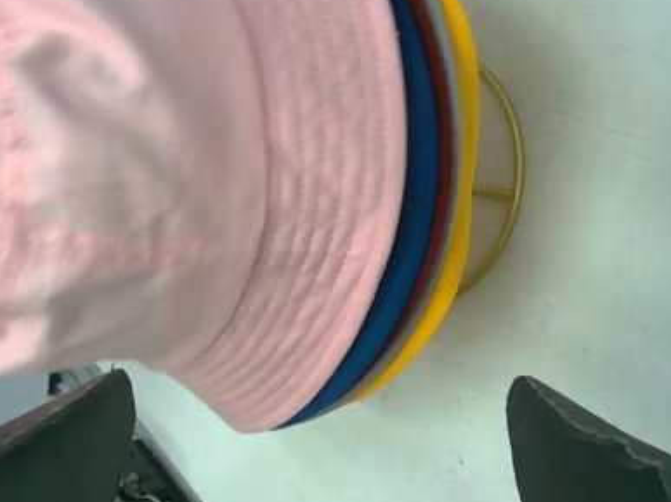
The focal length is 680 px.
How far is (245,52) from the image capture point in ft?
0.73

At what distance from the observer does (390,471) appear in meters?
0.41

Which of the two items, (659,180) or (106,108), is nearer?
(106,108)

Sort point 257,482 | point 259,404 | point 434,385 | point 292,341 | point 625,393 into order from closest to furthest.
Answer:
point 292,341, point 259,404, point 625,393, point 434,385, point 257,482

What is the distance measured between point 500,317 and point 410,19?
0.570 ft

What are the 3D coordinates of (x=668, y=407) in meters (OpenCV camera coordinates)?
(0.144, 0.068, 0.285)

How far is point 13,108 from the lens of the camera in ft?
0.64

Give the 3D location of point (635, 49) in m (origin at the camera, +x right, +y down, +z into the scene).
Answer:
(0.133, -0.089, 0.305)

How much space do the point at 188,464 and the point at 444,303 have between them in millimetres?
409

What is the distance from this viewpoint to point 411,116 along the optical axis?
0.775 ft

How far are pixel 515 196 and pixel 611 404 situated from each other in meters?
0.11

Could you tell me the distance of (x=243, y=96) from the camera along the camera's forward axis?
21.9cm

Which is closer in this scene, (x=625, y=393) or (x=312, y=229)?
(x=312, y=229)

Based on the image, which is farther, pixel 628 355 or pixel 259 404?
pixel 628 355

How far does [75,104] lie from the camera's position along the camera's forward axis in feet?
0.65

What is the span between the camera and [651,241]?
295mm

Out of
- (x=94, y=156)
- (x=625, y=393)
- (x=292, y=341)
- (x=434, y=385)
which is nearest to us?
(x=94, y=156)

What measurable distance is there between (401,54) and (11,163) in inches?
4.96

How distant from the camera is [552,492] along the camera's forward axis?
11.7cm

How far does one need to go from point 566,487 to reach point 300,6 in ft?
0.57

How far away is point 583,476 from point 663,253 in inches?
8.54

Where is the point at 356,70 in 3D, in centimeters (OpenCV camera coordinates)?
(0.7, -5.8, 22.7)

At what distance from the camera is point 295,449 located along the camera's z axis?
0.48 m
